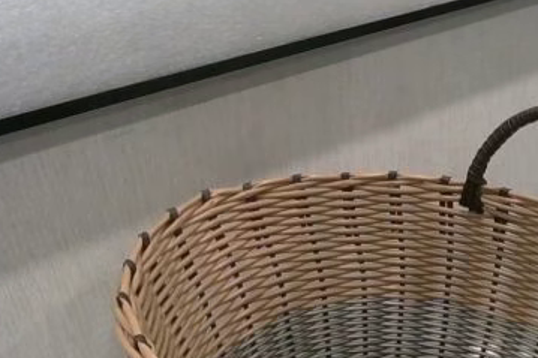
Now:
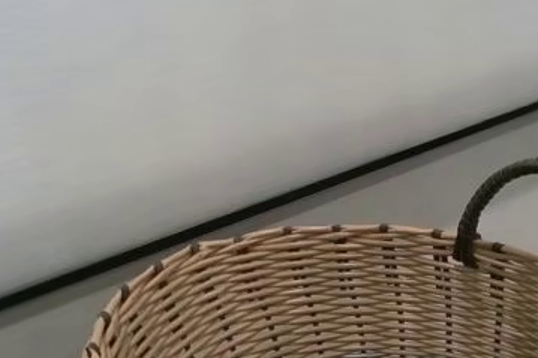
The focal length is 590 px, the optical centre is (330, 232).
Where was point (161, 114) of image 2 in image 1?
out of view
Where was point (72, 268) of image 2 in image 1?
[52, 96]
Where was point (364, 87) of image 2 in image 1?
out of view
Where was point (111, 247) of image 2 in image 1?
[97, 78]
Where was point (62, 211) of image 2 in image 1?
[41, 25]
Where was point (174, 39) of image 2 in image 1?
out of view
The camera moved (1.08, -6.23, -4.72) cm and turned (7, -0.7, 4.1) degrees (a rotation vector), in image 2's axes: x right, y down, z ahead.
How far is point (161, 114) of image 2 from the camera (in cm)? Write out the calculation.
In image 1: out of view, so can't triangulate
Depth by eye ≈ 50.4 cm
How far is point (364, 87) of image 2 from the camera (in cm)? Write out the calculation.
In image 1: out of view, so can't triangulate
Depth by eye ≈ 64.3 cm
